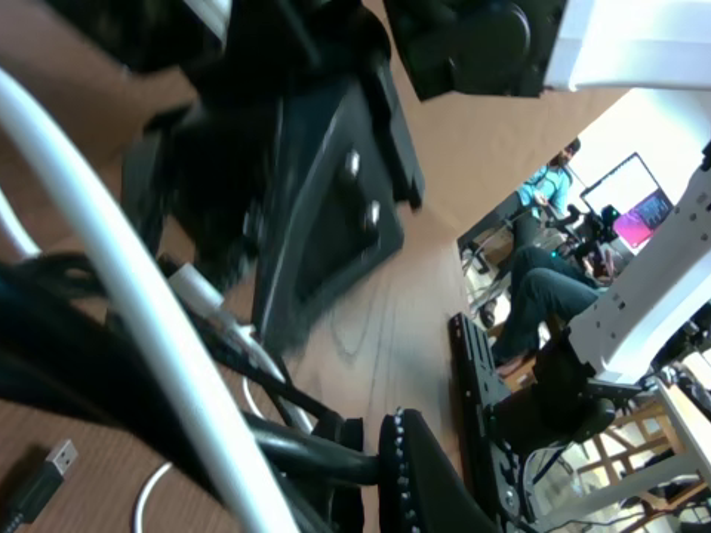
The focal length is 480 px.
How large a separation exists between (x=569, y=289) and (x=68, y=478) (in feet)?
6.146

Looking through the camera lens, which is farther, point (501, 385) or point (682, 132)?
point (682, 132)

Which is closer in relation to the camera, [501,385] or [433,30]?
[433,30]

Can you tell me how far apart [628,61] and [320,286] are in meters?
0.207

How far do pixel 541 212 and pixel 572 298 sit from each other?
3.622 ft

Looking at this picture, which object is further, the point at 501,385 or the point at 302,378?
the point at 501,385

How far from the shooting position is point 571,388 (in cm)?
43.3

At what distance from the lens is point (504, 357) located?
1.907m

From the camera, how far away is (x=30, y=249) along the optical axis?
0.290m

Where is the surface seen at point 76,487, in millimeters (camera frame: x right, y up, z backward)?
(-131, -104, -228)

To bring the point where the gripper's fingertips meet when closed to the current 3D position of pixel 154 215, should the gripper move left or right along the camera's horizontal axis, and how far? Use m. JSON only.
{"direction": "left", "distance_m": 0.066}

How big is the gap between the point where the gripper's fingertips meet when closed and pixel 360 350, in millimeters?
384

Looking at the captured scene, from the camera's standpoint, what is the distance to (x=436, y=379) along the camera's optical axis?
55.2 centimetres

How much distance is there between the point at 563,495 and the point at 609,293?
2.476 m

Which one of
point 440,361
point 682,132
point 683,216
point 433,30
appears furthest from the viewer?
point 682,132

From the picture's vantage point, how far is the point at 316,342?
1.416ft

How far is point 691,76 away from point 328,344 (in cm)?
33.2

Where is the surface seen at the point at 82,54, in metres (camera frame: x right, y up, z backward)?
(-0.253, 0.198, -0.452)

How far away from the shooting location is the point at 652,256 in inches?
14.77

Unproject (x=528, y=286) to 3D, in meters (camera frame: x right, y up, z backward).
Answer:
(0.680, -0.079, -1.867)

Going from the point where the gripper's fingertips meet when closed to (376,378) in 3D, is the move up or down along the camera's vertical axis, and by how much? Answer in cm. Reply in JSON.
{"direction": "down", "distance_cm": 7.5}

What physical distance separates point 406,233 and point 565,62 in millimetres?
562

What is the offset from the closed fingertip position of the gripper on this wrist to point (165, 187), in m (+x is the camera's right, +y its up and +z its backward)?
(-0.066, 0.060, -0.067)

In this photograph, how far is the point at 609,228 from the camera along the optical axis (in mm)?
2371

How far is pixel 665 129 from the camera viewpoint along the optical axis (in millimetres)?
2568

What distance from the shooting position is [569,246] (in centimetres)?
237.6

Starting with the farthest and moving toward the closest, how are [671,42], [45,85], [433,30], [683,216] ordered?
[45,85] → [683,216] → [671,42] → [433,30]
